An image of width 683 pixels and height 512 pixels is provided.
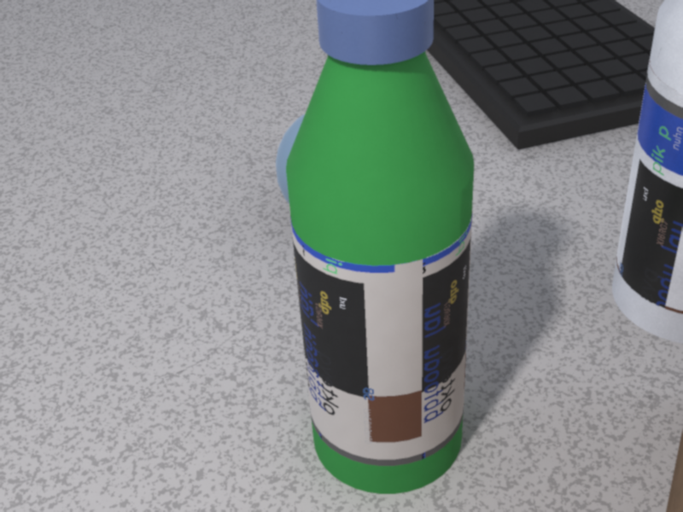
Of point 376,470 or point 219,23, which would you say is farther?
point 219,23

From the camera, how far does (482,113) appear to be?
52.2cm

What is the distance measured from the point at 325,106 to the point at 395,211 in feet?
0.110

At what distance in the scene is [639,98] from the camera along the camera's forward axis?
1.633ft

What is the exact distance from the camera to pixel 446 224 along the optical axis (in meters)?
0.257

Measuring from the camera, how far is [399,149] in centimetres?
24.3

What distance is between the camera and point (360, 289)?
264 millimetres

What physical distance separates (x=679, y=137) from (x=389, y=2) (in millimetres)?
141

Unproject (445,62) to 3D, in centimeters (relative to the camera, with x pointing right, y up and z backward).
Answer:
(6.2, 11.6, -55.7)

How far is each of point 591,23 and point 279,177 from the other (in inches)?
9.97

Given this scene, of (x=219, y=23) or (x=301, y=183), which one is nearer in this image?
(x=301, y=183)

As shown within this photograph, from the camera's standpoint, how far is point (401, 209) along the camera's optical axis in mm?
248

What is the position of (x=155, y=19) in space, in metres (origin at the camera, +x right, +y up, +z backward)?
(-0.129, 0.164, -0.646)

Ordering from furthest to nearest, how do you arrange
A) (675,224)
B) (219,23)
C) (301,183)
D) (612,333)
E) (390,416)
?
(219,23), (612,333), (675,224), (390,416), (301,183)

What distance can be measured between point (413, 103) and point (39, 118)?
0.360 metres

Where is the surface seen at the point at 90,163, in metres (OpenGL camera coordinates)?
(-0.134, 0.050, -0.500)

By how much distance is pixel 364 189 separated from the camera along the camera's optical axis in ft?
0.808

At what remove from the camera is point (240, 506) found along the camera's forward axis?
1.045 ft

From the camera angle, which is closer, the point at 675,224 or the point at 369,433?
the point at 369,433

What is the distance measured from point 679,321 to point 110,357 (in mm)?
227

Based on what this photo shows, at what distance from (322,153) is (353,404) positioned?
88mm

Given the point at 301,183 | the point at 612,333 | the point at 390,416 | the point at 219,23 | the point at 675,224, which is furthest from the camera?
the point at 219,23

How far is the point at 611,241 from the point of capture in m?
0.424
